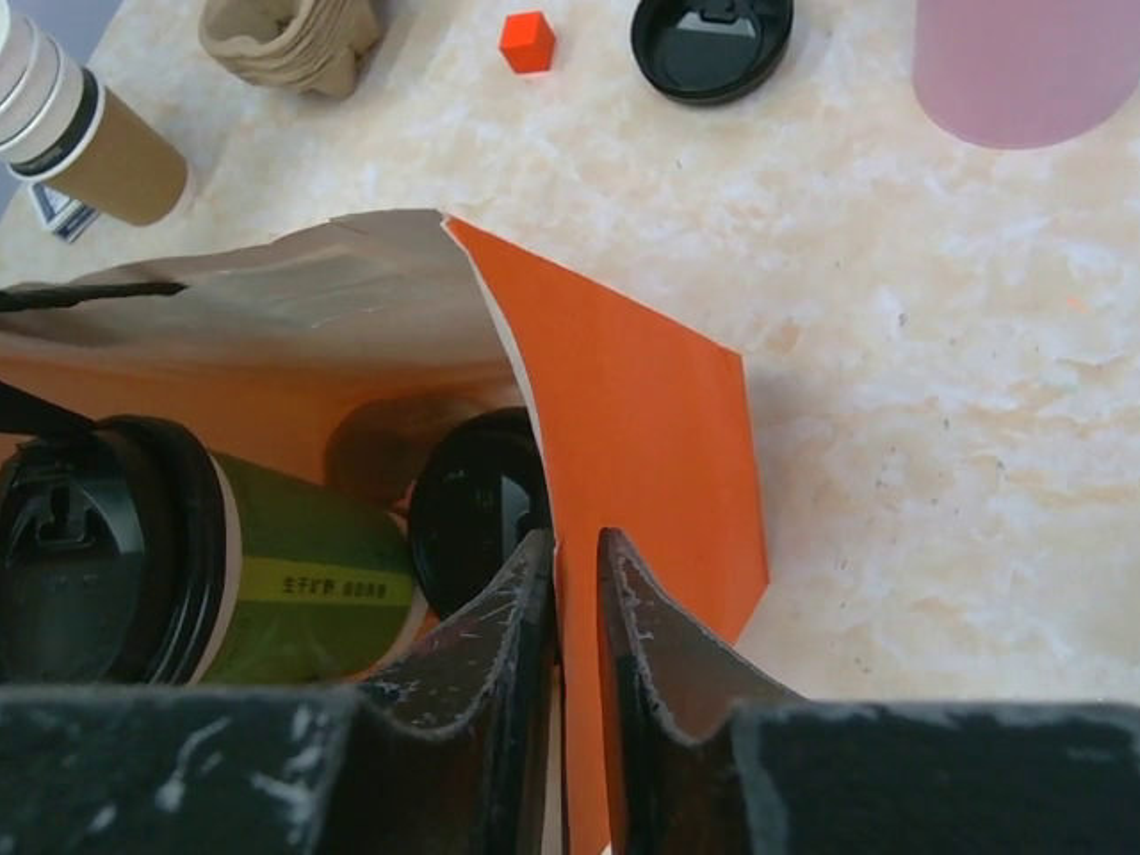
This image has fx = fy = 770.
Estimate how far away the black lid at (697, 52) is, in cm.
44.4
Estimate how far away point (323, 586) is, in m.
0.236
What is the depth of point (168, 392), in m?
0.262
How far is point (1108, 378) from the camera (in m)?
0.341
